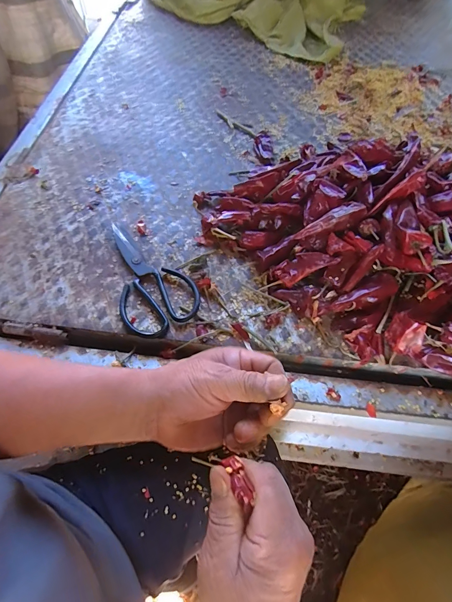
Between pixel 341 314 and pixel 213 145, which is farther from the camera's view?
pixel 213 145

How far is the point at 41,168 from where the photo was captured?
0.575 metres

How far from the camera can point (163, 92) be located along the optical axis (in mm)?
732

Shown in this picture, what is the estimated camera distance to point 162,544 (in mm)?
401

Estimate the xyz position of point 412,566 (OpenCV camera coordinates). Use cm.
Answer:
(31.8, 45.3, 55.4)

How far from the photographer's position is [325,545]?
0.715 m

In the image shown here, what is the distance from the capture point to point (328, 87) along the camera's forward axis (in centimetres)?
70.8

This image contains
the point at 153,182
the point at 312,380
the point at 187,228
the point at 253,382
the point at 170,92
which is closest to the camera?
the point at 253,382

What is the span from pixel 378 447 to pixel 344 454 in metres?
0.079

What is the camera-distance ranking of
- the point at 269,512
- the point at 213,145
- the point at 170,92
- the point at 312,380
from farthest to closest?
the point at 170,92 → the point at 213,145 → the point at 312,380 → the point at 269,512

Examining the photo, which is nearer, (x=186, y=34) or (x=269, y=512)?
(x=269, y=512)

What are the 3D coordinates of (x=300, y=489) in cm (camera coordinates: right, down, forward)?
(17.3, 43.8, 75.4)

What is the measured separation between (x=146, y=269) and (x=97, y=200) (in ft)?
0.582

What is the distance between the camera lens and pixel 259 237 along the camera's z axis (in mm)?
466

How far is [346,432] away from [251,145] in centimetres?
53.6

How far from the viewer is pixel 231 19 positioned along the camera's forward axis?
0.923 meters

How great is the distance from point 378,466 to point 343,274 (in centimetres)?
40.2

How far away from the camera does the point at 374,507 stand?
2.492 ft

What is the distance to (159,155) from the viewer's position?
0.596 m

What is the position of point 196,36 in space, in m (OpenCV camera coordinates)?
(-0.080, -0.734, 0.900)

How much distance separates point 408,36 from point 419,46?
5.7 centimetres

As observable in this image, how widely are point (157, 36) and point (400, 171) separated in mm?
844

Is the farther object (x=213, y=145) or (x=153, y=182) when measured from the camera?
(x=213, y=145)
